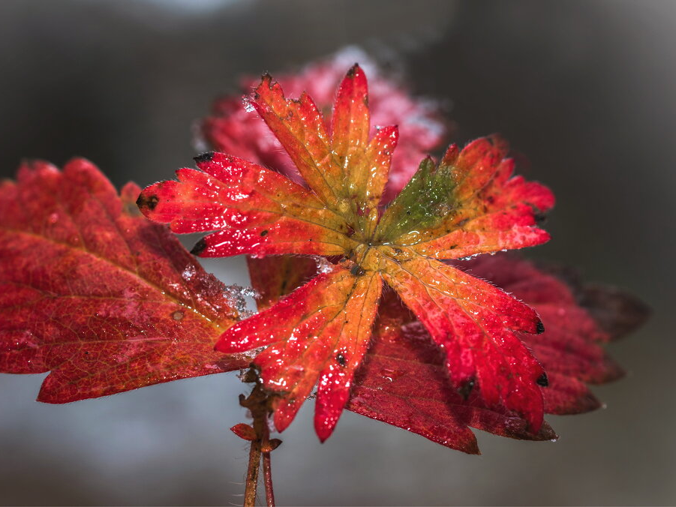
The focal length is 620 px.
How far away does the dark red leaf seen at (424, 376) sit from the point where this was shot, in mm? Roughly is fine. 62 millimeters
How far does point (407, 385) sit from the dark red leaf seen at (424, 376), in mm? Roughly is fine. 2 millimeters
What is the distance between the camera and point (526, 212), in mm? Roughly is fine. 60 millimeters
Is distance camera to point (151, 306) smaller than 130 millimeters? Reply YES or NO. YES
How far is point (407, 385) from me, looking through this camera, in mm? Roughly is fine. 61 millimeters
